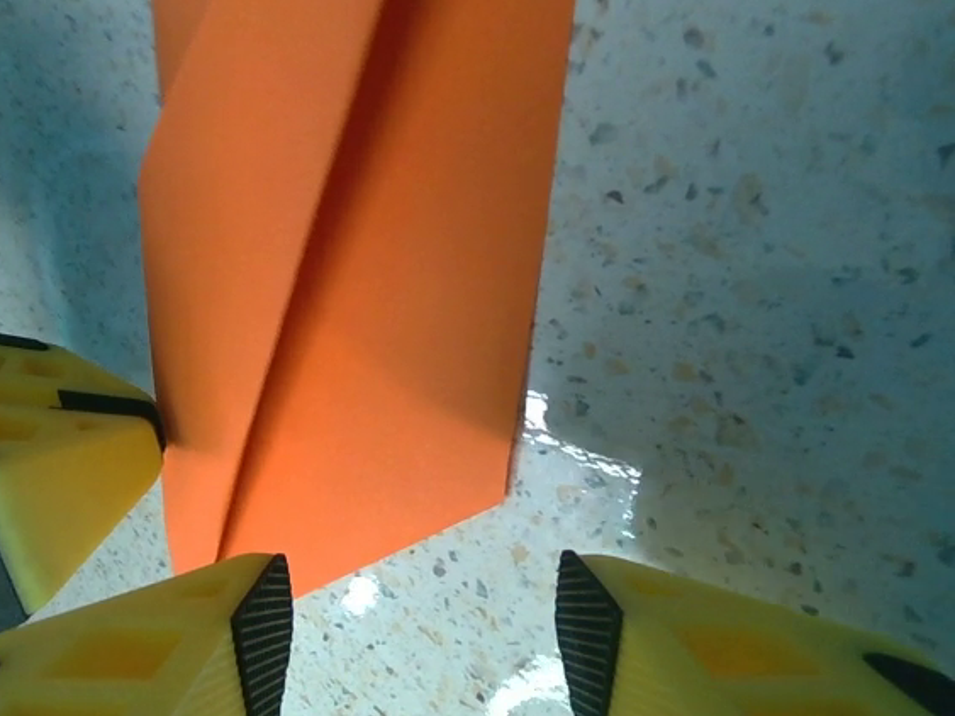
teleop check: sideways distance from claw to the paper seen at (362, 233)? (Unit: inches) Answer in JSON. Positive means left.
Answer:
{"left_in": 0.4}
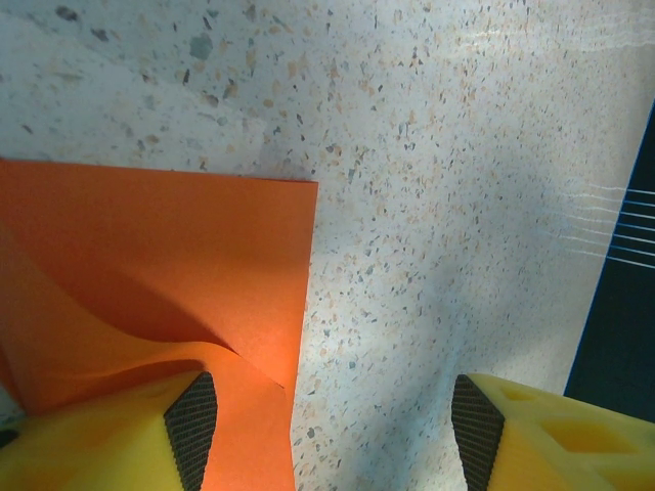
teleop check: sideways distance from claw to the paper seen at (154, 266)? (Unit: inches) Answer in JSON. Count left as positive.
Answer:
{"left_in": 1.4}
